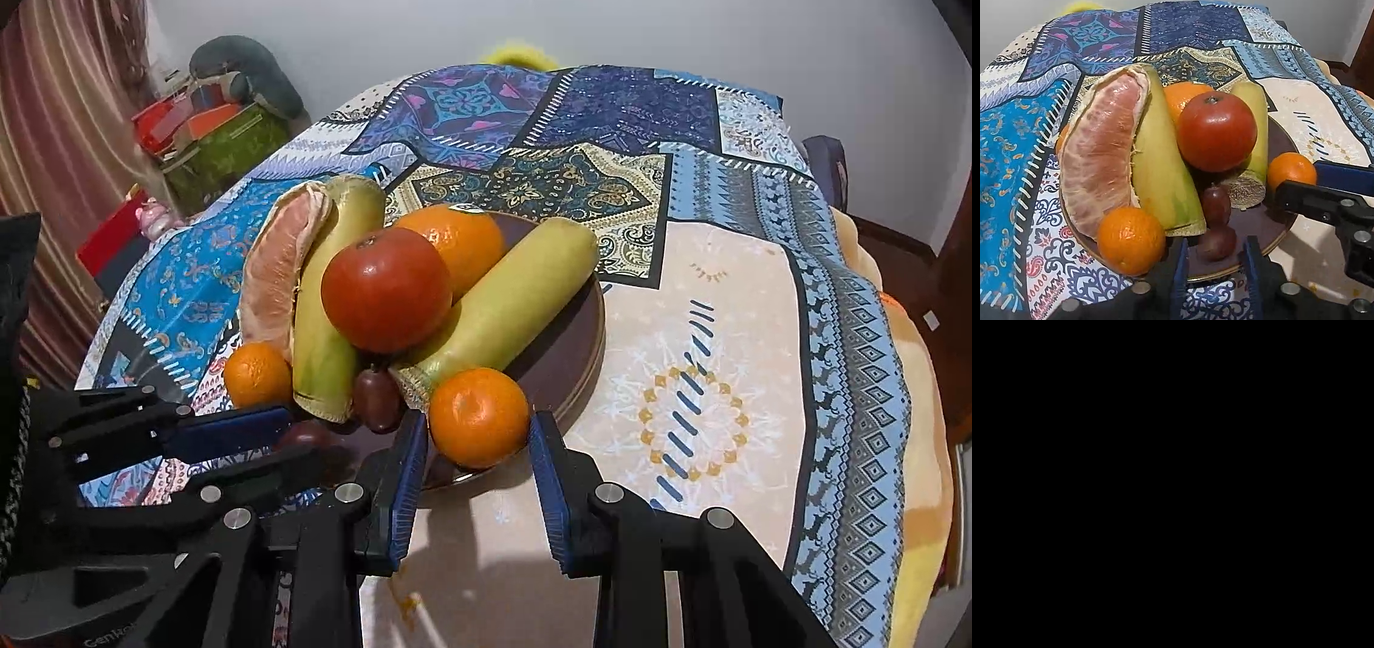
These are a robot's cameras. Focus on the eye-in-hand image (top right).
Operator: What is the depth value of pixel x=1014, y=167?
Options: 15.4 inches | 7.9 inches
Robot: 7.9 inches
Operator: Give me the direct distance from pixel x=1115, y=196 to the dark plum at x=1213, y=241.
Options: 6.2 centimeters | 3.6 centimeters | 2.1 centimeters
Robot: 6.2 centimeters
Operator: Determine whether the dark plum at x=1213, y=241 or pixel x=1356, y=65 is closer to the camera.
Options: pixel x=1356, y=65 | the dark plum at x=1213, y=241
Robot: the dark plum at x=1213, y=241
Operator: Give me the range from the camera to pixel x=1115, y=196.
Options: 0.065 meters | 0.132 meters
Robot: 0.132 meters
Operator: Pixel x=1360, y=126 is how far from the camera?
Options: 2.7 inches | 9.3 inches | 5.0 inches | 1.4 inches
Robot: 9.3 inches
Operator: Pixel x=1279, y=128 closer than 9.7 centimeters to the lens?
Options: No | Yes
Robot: No
